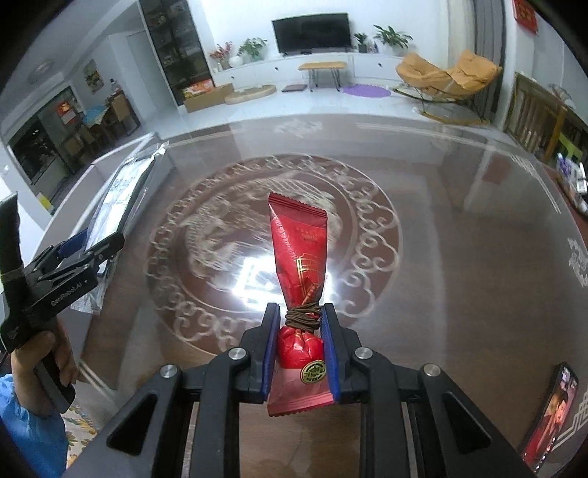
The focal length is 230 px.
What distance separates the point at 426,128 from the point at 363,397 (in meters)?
0.542

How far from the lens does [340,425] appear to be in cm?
15.4

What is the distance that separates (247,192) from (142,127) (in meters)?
4.359

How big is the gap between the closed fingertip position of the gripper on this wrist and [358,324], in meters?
0.102

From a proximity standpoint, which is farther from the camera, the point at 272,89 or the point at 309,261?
the point at 272,89

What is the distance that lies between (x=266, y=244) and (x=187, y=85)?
11.480ft

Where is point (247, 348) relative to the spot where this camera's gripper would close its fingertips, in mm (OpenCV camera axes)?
(-21, 1, -46)

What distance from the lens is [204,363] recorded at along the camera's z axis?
0.665 ft

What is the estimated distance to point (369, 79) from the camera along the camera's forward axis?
200.5cm

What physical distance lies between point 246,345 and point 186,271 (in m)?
0.226

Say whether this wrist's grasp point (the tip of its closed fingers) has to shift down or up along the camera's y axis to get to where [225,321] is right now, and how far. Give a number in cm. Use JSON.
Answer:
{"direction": "down", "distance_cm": 3.7}

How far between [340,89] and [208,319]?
105.72 inches

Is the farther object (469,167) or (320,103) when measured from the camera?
(320,103)

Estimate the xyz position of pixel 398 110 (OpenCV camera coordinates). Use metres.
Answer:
(0.909, -1.261, 1.568)

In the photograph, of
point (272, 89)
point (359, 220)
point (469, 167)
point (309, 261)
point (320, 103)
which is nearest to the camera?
point (309, 261)

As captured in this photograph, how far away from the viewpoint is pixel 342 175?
32.8 centimetres

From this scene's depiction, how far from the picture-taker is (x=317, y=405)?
8.5 cm

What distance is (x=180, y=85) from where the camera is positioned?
2448mm

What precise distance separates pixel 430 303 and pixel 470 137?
45.8 cm

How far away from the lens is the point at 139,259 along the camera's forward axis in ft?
0.986

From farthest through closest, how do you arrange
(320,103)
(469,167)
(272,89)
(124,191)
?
(272,89) → (320,103) → (469,167) → (124,191)

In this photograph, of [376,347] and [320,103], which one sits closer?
[376,347]

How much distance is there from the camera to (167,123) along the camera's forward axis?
253.2 cm

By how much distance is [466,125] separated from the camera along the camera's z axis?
1.338 m

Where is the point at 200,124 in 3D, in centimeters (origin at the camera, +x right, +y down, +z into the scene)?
(-108.6, -144.7, 209.2)

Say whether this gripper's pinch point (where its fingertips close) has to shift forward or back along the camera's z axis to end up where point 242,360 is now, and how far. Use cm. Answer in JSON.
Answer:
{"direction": "back", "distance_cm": 5.7}

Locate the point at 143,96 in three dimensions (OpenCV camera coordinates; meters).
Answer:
(-2.817, -2.871, 2.680)
